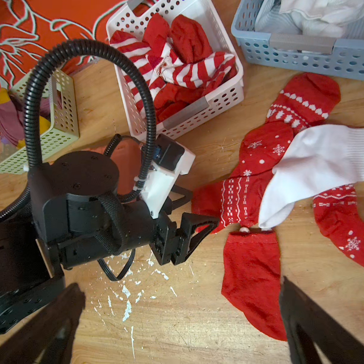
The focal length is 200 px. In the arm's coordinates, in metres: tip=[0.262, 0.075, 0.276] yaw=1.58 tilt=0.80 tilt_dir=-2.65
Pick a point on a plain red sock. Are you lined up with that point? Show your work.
Plain red sock: pixel (252, 283)
Where the gripper would land if lowered straight down: (253, 247)
Error right in the image ≈ -0.003 m
Error up in the image ≈ -0.048 m
Image right, in the arm's axes = (cos(yaw), sin(yaw)) = (cos(1.58), sin(1.58)) = (-0.009, 1.000)
Image up, in the arm's axes = (-sin(yaw), cos(yaw)) = (-1.000, -0.009)
Move = error right × image right + error up × image up = -0.003 × (-0.009, 1.000) + (-0.048) × (-1.000, -0.009) = (0.048, -0.003) m
New position = tip + move = (0.262, 0.075) + (0.048, -0.003) = (0.310, 0.072) m
Distance to move = √(0.048² + (-0.003)²) = 0.048 m
Lined up (within 0.02 m)? 0.048 ≥ 0.02, so no
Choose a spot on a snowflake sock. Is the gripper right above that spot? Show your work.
Snowflake sock: pixel (363, 245)
Where the gripper would land if lowered straight down: (253, 247)
Error right in the image ≈ 0.126 m
Error up in the image ≈ 0.010 m
Image right, in the arm's axes = (cos(yaw), sin(yaw)) = (cos(1.58), sin(1.58)) = (-0.009, 1.000)
Image up, in the arm's axes = (-sin(yaw), cos(yaw)) = (-1.000, -0.009)
Move = error right × image right + error up × image up = 0.126 × (-0.009, 1.000) + 0.010 × (-1.000, -0.009) = (-0.011, 0.126) m
New position = tip + move = (0.262, 0.075) + (-0.011, 0.126) = (0.251, 0.201) m
Distance to move = √((-0.011)² + 0.126²) = 0.126 m
Lined up (within 0.02 m)? 0.126 ≥ 0.02, so no
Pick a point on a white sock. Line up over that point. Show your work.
White sock: pixel (353, 151)
Where the gripper would land if lowered straight down: (253, 247)
Error right in the image ≈ 0.141 m
Error up in the image ≈ 0.125 m
Image right, in the arm's axes = (cos(yaw), sin(yaw)) = (cos(1.58), sin(1.58)) = (-0.009, 1.000)
Image up, in the arm's axes = (-sin(yaw), cos(yaw)) = (-1.000, -0.009)
Move = error right × image right + error up × image up = 0.141 × (-0.009, 1.000) + 0.125 × (-1.000, -0.009) = (-0.126, 0.140) m
New position = tip + move = (0.262, 0.075) + (-0.126, 0.140) = (0.136, 0.215) m
Distance to move = √((-0.126)² + 0.140²) = 0.188 m
Lined up before the move (within 0.02 m)? 0.188 ≥ 0.02, so no
